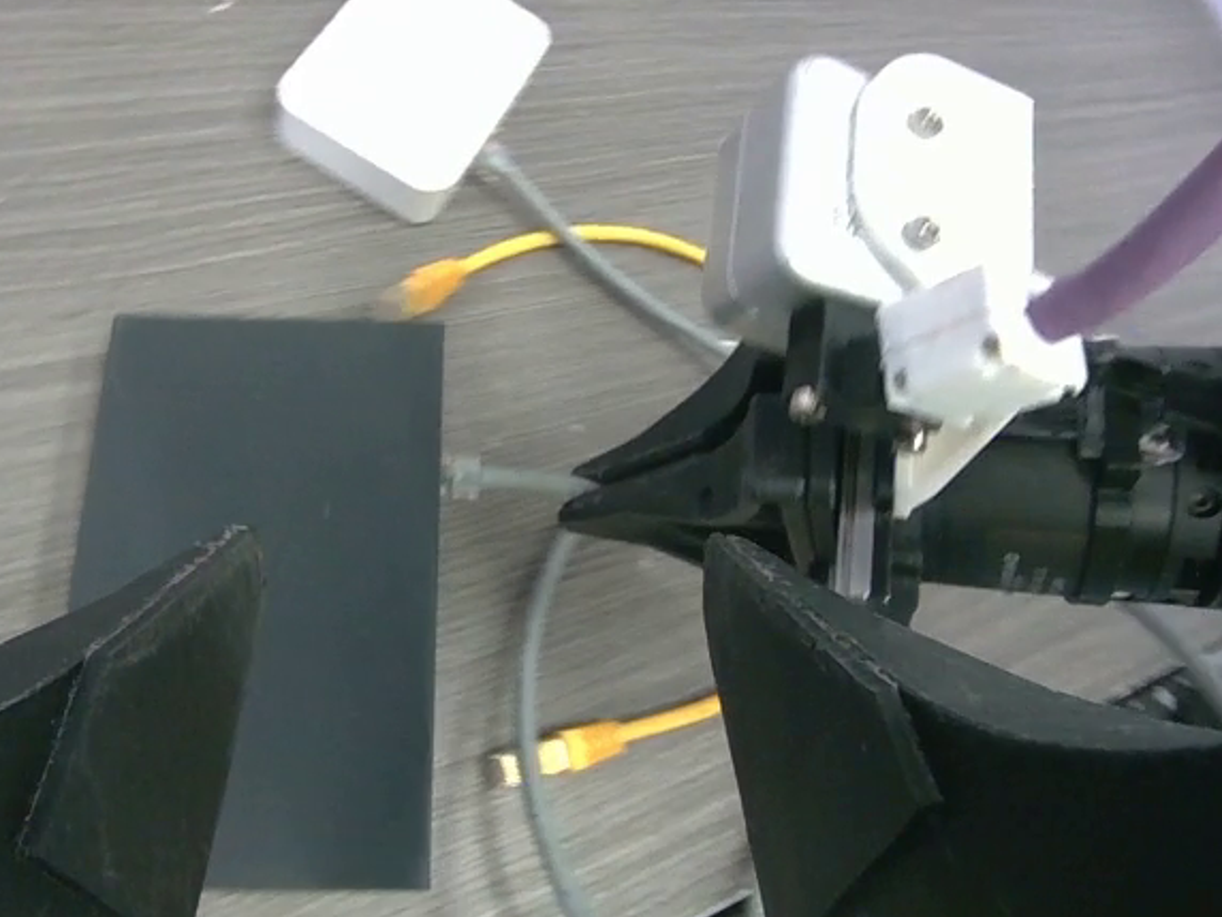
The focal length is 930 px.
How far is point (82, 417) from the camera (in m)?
0.28
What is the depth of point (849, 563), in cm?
17.6
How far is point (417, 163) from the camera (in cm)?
32.6
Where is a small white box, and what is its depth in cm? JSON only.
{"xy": [398, 90], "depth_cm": 33.4}
